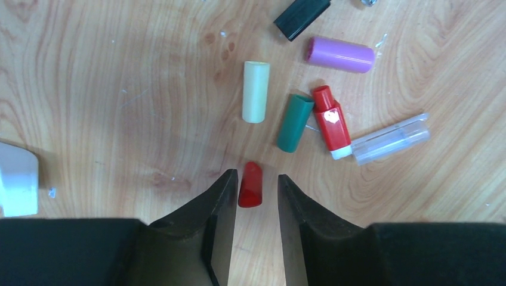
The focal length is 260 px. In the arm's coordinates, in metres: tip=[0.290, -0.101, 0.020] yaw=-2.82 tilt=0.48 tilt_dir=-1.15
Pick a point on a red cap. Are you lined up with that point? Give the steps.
Red cap: pixel (250, 190)
Going straight down, the gripper lands at: (256, 177)
Offset right in the picture: about -0.003 m
Offset up in the picture: about -0.002 m
Picture right, in the arm's axes = (cos(yaw), sin(yaw)) = (cos(-2.82), sin(-2.82)) = (-0.949, -0.316)
Picture up, in the arm's axes = (-sin(yaw), cos(yaw)) = (0.316, -0.949)
Move = offset right * picture right + offset up * picture up = -0.003 * (-0.949, -0.316) + (-0.002) * (0.316, -0.949) = (0.002, 0.003) m
Target = tip + move = (0.290, -0.101) + (0.002, 0.003) = (0.292, -0.098) m
Length of the move = sqrt(0.002^2 + 0.003^2) = 0.004 m
Lined up (within 0.02 m)? 0.004 < 0.02, so yes
